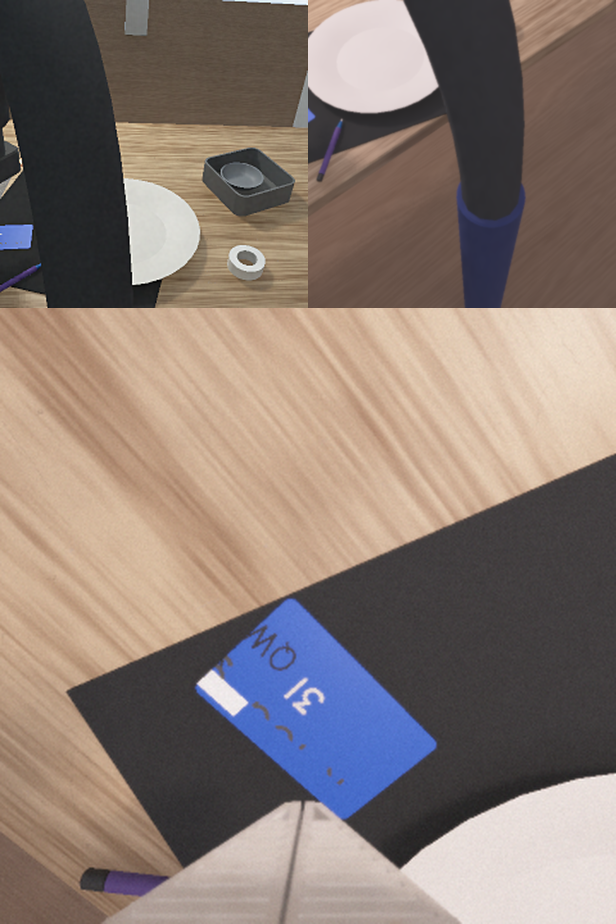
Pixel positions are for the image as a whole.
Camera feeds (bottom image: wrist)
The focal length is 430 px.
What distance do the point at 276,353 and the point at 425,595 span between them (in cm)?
9.6

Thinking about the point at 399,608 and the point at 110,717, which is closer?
the point at 399,608

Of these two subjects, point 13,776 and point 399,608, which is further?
point 13,776

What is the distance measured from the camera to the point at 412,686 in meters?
0.168

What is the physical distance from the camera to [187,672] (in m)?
0.173

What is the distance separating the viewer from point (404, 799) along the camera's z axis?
0.596 ft

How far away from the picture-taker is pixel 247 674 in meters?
0.170

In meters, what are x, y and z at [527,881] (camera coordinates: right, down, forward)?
(0.098, 0.118, 0.184)

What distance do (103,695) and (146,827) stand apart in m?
0.065

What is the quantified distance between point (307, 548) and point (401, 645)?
5.1 centimetres

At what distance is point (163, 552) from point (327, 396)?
80mm

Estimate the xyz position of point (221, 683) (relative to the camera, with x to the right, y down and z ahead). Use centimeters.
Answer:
(-3.3, 2.6, 17.2)

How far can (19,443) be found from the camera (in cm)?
15.7

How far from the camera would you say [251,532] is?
159mm

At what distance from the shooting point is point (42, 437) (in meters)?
0.156

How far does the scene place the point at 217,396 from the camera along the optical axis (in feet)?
0.485

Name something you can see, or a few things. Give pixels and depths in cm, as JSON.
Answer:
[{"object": "card", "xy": [315, 711], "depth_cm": 17.3}]
